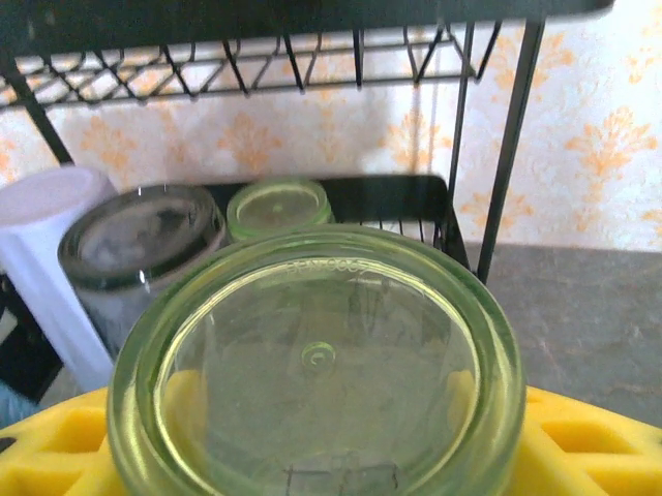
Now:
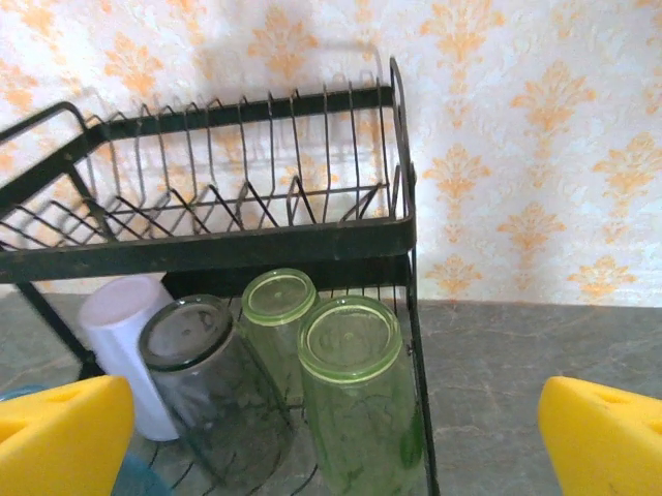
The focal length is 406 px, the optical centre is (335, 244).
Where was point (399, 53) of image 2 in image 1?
out of view
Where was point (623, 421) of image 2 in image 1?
on the gripper
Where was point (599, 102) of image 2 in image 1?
out of view
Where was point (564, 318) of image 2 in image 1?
[632, 266]
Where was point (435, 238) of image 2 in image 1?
[481, 156]
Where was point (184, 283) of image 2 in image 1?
hidden
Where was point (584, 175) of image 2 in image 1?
out of view
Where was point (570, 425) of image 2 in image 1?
on the gripper
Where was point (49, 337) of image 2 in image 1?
out of view
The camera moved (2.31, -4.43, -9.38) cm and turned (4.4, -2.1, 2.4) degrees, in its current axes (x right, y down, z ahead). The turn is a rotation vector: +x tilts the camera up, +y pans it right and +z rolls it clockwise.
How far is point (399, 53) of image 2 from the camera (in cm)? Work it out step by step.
In image 1: out of view, so can't triangulate
Estimated depth ≈ 31.7 cm
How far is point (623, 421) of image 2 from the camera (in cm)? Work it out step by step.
In image 1: it moves with the camera, so can't triangulate
Estimated depth ≈ 7.0 cm
